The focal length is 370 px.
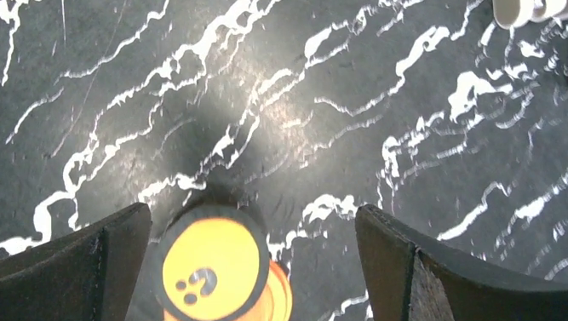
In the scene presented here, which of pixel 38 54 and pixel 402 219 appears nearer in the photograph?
pixel 38 54

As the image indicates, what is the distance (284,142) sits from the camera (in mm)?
280

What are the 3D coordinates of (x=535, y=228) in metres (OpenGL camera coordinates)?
(0.225, -0.061, -0.336)

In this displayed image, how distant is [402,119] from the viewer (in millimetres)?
295

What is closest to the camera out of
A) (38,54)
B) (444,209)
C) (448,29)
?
(38,54)

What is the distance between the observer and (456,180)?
31.3cm

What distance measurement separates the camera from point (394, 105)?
291 mm

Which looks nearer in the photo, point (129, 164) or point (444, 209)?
point (129, 164)

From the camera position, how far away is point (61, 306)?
0.08 metres

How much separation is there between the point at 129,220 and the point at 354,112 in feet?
0.66

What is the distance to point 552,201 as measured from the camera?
335mm

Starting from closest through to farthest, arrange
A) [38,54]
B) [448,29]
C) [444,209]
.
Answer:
1. [38,54]
2. [448,29]
3. [444,209]

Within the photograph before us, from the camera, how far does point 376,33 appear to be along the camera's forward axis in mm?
280

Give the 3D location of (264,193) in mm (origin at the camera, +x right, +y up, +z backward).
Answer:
(-15, -25, -283)

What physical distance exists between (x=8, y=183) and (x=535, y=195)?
1.381 ft

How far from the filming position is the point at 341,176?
29.3cm

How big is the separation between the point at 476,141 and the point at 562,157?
0.09 m

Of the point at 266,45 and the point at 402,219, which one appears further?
the point at 402,219

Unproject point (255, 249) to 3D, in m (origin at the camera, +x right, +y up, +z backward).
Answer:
(-0.019, -0.061, -0.251)

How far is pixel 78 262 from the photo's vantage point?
0.299ft

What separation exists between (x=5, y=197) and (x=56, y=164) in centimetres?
4.2

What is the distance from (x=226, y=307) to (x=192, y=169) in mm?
101

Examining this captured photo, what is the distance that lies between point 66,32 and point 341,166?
21.5cm
